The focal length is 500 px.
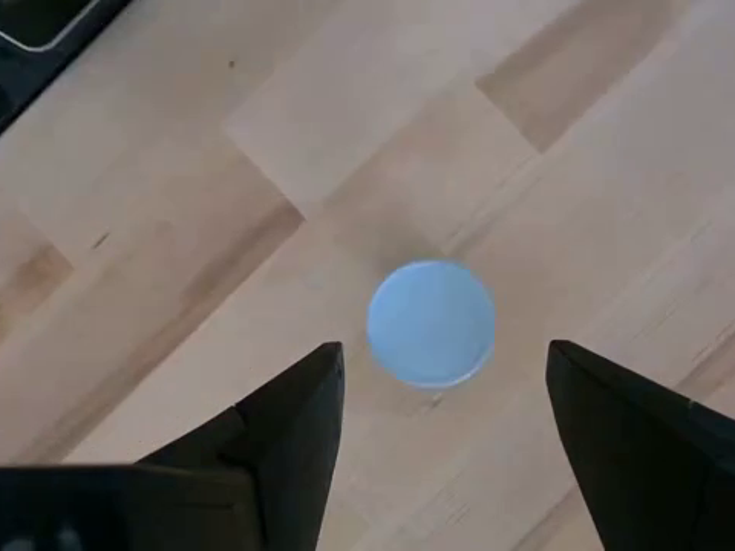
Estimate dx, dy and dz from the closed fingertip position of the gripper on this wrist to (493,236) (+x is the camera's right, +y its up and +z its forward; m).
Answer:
(0.021, 0.031, 0.049)

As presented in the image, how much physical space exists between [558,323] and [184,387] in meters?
0.125

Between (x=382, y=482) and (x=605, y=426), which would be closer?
(x=605, y=426)

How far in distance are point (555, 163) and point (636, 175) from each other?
0.026 metres

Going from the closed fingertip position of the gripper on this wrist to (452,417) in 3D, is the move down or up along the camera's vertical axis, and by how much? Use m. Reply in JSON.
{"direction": "down", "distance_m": 0.027}

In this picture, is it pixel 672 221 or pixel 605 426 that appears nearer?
pixel 605 426

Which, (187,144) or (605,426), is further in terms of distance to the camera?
(187,144)

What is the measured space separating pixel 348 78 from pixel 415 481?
0.437ft

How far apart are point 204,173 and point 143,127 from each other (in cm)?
2.6

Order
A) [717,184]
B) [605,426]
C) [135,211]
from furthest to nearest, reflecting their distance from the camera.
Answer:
1. [135,211]
2. [717,184]
3. [605,426]

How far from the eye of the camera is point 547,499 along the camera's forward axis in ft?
0.509

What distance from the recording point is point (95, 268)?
173 millimetres

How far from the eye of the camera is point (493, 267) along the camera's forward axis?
157mm

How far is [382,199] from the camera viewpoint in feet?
0.527

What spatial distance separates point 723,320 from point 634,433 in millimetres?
107

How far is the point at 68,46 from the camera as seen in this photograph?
0.550 ft

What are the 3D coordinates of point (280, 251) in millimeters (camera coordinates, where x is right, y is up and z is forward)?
(-28, 8, 165)

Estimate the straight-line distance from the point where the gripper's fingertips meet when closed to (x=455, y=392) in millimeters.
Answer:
55

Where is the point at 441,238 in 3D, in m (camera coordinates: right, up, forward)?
(0.024, 0.012, 0.158)

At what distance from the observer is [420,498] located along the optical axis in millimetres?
160

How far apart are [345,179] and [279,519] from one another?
0.115m

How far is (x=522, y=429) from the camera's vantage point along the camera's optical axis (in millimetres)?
156

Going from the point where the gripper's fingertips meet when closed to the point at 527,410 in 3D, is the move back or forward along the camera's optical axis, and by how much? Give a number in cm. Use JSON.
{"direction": "forward", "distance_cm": 4.8}

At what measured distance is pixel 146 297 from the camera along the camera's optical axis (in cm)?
17.1

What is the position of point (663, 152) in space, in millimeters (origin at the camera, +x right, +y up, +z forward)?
(94, 39, 150)

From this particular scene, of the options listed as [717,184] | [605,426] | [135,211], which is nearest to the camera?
[605,426]

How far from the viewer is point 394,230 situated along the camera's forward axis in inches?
6.31
